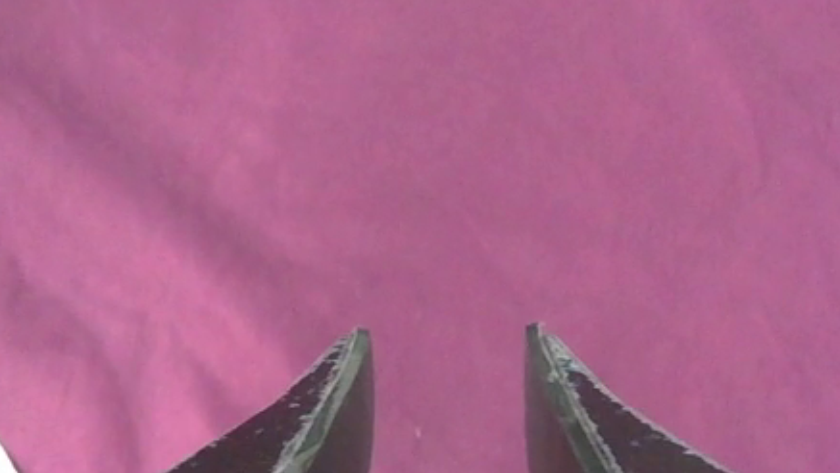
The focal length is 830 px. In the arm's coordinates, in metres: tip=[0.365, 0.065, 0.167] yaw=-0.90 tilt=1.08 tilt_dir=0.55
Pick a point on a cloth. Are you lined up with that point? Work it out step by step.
Cloth: at (395, 62)
Where the gripper would land if lowered straight down: (357, 379)
Error right in the image ≈ 0.012 m
Error up in the image ≈ 0.121 m
Image right, in the arm's axes = (cos(yaw), sin(yaw)) = (cos(-0.90), sin(-0.90)) = (0.622, -0.783)
Image up, in the arm's axes = (-sin(yaw), cos(yaw)) = (0.783, 0.622)
Move = error right × image right + error up × image up = 0.012 × (0.622, -0.783) + 0.121 × (0.783, 0.622) = (0.102, 0.066) m
Goal = tip + move = (0.365, 0.065) + (0.102, 0.066) = (0.467, 0.131) m
Length of the move = √(0.102² + 0.066²) = 0.121 m
Lined up (within 0.02 m)? 0.121 ≥ 0.02, so no
